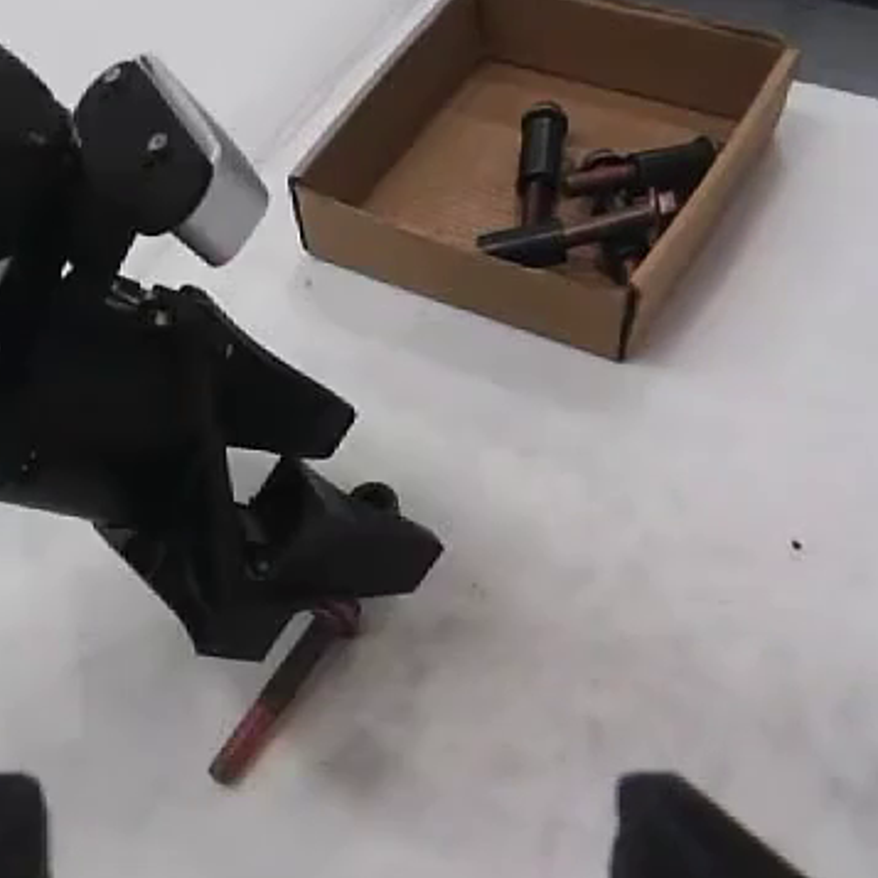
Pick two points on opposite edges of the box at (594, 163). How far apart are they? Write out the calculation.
Physical size ≈ 15.6 cm
Edge pixels: (368, 87), (722, 207)
Size in pixels = √((722 − 368)² + (207 − 87)²) = 374 px
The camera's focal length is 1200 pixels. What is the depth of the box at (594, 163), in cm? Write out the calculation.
Distance from the camera = focal length × physical size ÷ size in pixels = 1200 × 15.6 ÷ 374 = 50.1 cm
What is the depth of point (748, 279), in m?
0.478
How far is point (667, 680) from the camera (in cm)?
38.3
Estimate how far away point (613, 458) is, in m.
0.436
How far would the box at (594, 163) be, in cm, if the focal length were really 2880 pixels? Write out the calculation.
Distance from the camera = focal length × physical size ÷ size in pixels = 2880 × 15.6 ÷ 374 = 120.1 cm
